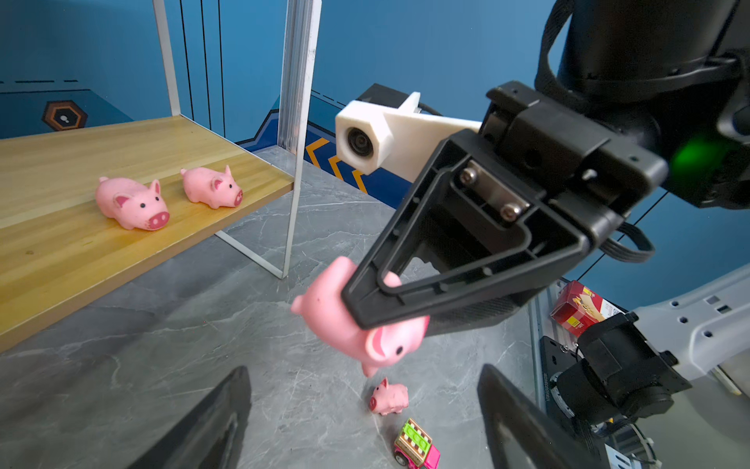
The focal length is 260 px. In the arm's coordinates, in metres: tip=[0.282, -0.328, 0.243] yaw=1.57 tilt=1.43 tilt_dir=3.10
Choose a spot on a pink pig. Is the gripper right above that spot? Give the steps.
Pink pig: pixel (353, 328)
Going straight down, the gripper lands at: (367, 379)
Offset right in the image ~ -0.009 m
Offset up in the image ~ 0.007 m
Image right, in the arm's axes = (cos(yaw), sin(yaw)) = (cos(1.57), sin(1.57)) = (0.001, 1.000)
Image up, in the arm's axes = (-sin(yaw), cos(yaw)) = (-1.000, 0.001)
Move = offset right * image right + offset up * image up = -0.009 * (0.001, 1.000) + 0.007 * (-1.000, 0.001) = (-0.007, -0.009) m
New position = tip + move = (0.282, -0.328) + (-0.007, -0.009) = (0.275, -0.337) m
Distance to move = sqrt((-0.007)**2 + (-0.009)**2) = 0.011 m
Lined up (within 0.02 m)? 0.011 < 0.02, so yes
